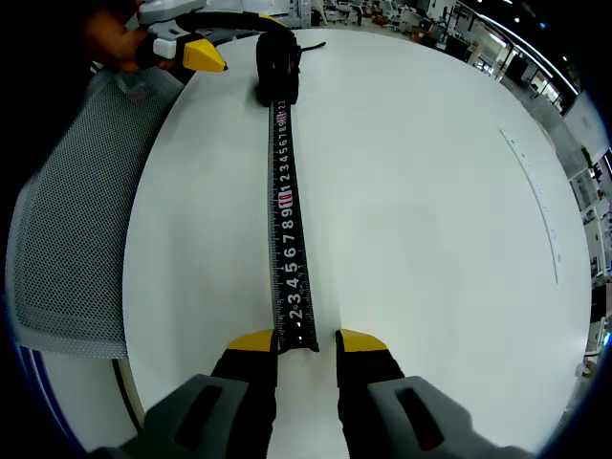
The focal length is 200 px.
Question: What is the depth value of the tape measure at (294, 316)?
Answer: 0.110 m.

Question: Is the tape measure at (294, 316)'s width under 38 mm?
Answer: Yes.

